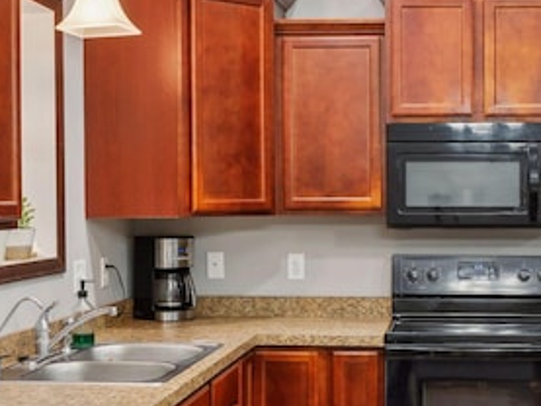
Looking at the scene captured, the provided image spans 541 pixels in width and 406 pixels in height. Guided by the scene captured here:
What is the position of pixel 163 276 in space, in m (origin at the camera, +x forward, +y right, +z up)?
(3.57, -0.43, -0.30)

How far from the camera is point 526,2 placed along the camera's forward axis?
323 cm

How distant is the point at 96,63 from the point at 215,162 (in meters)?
0.57

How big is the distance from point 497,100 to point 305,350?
1217mm

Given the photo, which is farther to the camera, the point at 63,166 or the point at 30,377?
the point at 63,166

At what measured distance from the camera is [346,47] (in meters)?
3.44

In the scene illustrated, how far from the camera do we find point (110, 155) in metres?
3.30

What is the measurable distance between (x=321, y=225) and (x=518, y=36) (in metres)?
1.17

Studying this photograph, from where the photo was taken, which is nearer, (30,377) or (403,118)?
(30,377)

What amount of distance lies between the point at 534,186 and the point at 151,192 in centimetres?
145

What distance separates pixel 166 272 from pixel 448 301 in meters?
1.17

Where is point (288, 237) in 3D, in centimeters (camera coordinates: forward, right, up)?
(378, 8, -15)

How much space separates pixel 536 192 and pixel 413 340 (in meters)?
0.76

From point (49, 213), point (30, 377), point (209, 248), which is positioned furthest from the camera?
point (209, 248)

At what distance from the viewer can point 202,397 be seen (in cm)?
261

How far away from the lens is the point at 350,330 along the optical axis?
3292 millimetres

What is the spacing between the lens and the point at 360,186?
3.44 metres

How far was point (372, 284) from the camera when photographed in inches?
146

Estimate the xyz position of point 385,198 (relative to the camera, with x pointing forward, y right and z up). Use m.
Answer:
(3.40, 0.46, 0.02)

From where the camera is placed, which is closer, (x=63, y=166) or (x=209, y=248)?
(x=63, y=166)

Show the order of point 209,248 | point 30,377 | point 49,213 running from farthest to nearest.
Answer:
1. point 209,248
2. point 49,213
3. point 30,377

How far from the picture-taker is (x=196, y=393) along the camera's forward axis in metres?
2.56

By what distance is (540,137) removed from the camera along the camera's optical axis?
10.5 ft
